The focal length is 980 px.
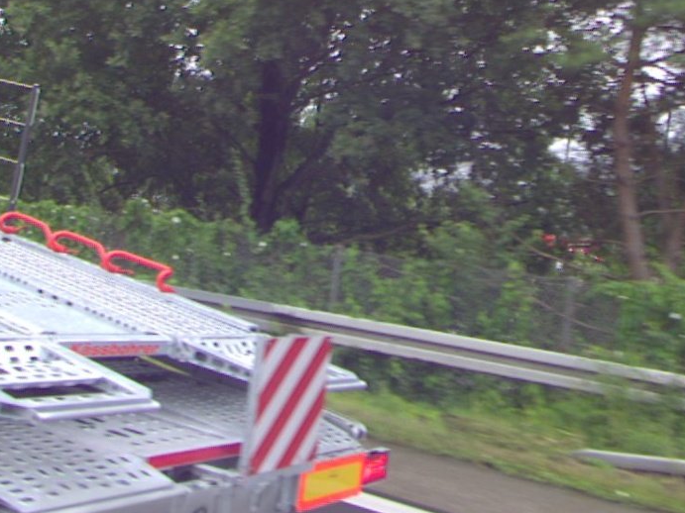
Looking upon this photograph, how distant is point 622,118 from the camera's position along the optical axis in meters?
12.2

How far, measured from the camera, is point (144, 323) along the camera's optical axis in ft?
14.9

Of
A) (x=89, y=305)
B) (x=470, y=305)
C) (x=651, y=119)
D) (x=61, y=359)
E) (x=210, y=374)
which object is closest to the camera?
(x=61, y=359)

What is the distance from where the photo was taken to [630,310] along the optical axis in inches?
387

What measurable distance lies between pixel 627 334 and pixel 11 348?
764 centimetres

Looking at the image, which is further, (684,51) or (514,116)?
(514,116)

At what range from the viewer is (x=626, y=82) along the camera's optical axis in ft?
40.0

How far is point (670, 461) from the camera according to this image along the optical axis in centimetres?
759

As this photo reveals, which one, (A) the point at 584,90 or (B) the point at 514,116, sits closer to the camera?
(A) the point at 584,90

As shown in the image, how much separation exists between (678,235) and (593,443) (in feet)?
14.9

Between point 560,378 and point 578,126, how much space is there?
574 cm

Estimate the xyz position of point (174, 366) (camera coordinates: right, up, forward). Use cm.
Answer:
(-64, -41, 375)

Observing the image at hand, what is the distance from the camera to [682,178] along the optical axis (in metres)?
14.5

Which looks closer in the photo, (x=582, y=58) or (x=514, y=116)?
(x=582, y=58)

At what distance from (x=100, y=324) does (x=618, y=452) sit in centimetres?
590

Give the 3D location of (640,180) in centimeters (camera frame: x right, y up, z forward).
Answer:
(442, 109, 1459)

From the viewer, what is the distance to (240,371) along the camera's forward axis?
399 cm

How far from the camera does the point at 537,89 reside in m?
14.1

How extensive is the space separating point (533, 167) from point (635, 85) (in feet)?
6.30

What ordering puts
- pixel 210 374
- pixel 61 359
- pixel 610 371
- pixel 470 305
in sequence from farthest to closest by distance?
pixel 470 305 → pixel 610 371 → pixel 210 374 → pixel 61 359

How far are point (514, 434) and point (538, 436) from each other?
22 centimetres

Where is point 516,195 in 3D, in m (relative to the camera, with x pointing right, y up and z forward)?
(2.69, 0.92, 15.23)

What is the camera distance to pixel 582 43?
37.1 feet
